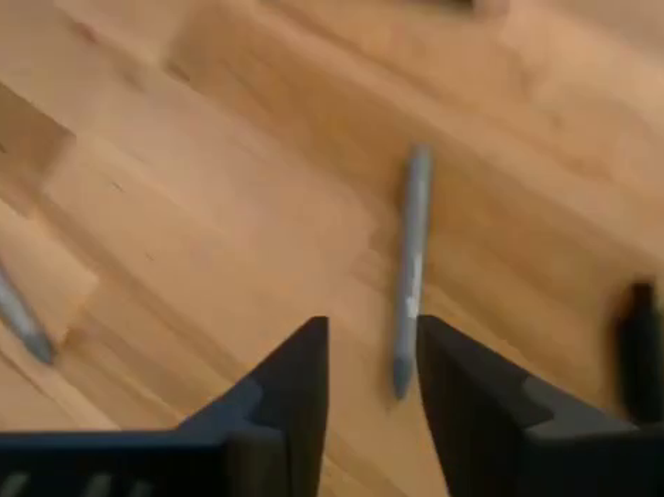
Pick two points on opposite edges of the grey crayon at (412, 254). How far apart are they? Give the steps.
Real span ≈ 9.2 cm
Edges: (401, 398), (422, 144)
Span in the image = √((422 - 401)² + (398 - 144)²) = 255 px
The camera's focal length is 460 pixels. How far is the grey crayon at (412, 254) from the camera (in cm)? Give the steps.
Depth = focal length · real span / span in the image = 460 · 9.2 / 255 = 16.6 cm
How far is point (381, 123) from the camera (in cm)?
17.3
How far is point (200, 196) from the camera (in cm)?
18.6
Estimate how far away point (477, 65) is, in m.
0.17
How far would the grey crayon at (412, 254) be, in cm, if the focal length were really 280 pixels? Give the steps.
Depth = focal length · real span / span in the image = 280 · 9.2 / 255 = 10.1 cm
